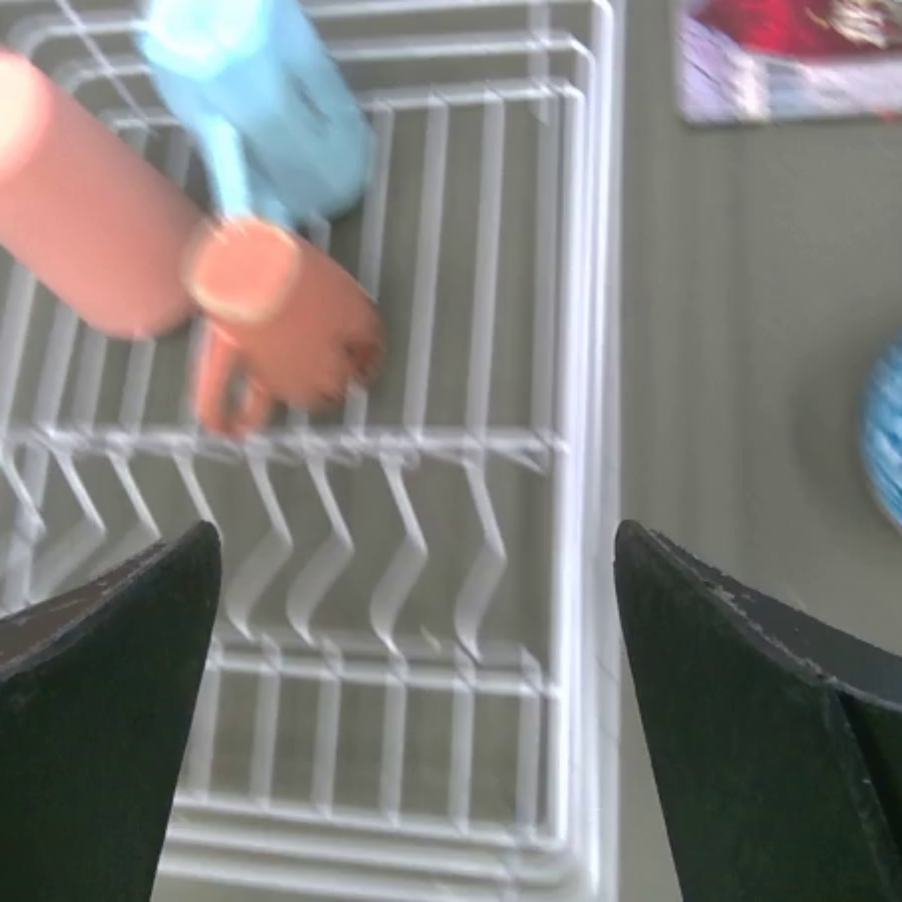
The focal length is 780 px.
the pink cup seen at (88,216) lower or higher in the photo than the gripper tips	higher
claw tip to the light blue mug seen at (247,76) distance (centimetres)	25.3
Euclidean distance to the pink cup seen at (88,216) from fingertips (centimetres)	26.2
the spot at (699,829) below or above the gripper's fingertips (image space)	below
